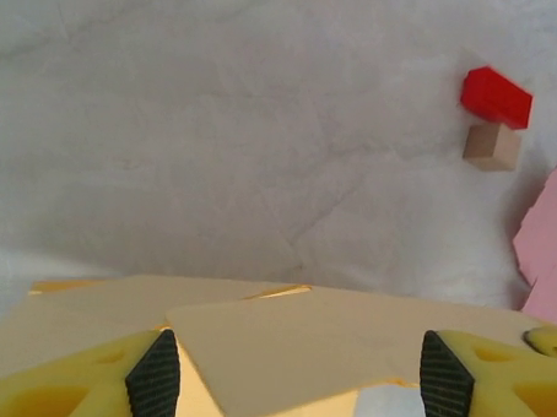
<question>Is the red block at pixel 491,97 inside a full-height crop that spans from the image's left edge to the gripper?</question>
<answer>no</answer>
<question>What sign is the small wooden cube at pixel 493,144's horizontal offset from centre if leftward counts as positive, negative or positive?</question>
<answer>negative</answer>
<question>Would a small pan to the right move the small wooden cube at pixel 493,144 closer to the edge of the picture?</question>
<answer>no</answer>
<question>If the red block at pixel 491,97 must end up exactly halfway across the photo, which way does it travel, right or left?</question>
<answer>left</answer>
